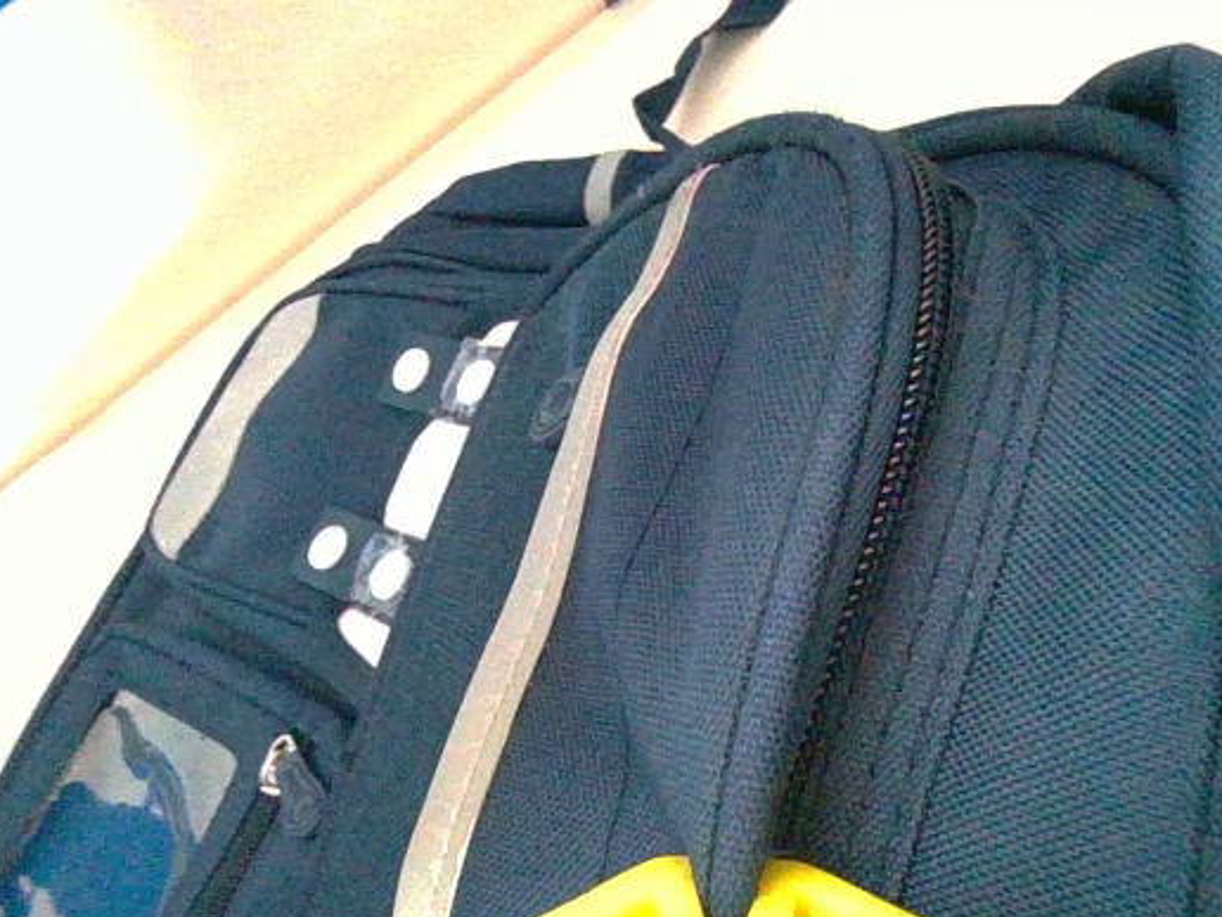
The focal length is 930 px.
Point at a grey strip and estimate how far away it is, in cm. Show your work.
Pixel: (200, 479)
Endpoints: (158, 549), (304, 299)
Size in the image = sqrt((304 - 158)^2 + (549 - 299)^2) = 290 px
Real size: about 10.1 cm
Depth = focal length * real size / size in the image = 930 * 10.1 / 290 = 32.4 cm
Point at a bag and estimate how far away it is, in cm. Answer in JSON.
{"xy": [941, 515], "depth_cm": 10.0}
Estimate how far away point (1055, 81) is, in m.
0.376
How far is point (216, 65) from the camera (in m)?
0.379
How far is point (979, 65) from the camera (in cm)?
38.7
